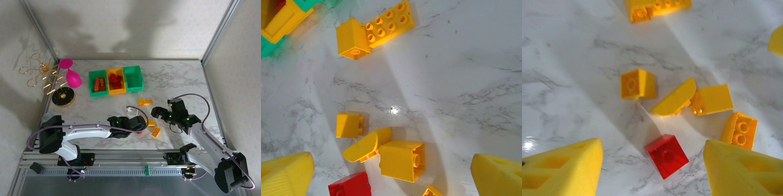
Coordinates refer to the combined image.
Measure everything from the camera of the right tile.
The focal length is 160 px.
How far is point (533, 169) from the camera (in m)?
0.061
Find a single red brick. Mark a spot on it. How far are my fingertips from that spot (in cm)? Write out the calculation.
Where the fingertips would meet: at (653, 147), depth ≈ 9.5 cm
Single red brick: at (666, 155), depth ≈ 16.1 cm
Forward = object depth − fingertip depth = 16.1 − 9.5 = 6.6 cm
Right of the fingertips ≈ 1.4 cm
Down from the fingertips ≈ 2.9 cm
Distance = √(forward² + right² + down²) = √(6.6² + 1.4² + 2.9²) = 7.3 cm
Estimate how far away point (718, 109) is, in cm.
19.0
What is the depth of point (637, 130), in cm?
20.0
